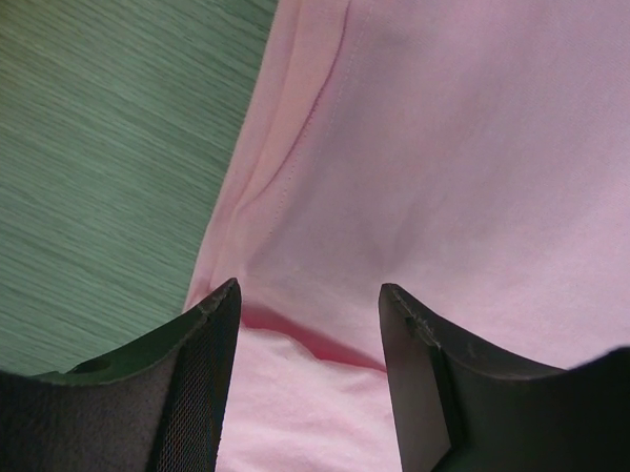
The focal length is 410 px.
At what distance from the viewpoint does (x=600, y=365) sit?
41mm

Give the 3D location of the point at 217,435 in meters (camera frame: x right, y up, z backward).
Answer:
(-0.027, -0.056, -0.114)

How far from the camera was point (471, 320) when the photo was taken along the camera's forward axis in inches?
6.52

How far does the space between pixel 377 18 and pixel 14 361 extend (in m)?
0.206

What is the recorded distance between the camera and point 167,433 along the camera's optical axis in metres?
0.076

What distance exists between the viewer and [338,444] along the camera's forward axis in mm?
200

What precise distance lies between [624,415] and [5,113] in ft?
0.576

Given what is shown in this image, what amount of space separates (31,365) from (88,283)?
0.193ft

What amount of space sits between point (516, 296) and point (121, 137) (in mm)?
157

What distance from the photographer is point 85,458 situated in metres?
0.055

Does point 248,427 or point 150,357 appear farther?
point 248,427

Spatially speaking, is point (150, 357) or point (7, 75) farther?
point (7, 75)

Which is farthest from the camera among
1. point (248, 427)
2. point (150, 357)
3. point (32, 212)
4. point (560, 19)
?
point (248, 427)

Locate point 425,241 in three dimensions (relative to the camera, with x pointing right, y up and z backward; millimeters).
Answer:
(41, -2, -151)

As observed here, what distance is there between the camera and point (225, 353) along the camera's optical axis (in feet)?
0.408

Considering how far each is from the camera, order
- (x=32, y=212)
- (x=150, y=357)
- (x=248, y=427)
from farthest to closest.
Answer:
(x=248, y=427) > (x=32, y=212) > (x=150, y=357)

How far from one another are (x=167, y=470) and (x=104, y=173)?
0.348 ft

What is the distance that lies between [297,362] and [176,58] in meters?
0.124

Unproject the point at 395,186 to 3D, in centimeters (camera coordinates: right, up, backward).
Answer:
(2.8, 1.7, -14.3)

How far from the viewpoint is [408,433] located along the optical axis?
0.109 meters

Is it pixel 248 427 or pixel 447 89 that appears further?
pixel 248 427

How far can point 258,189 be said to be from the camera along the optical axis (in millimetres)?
146

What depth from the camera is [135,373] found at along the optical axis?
70 mm
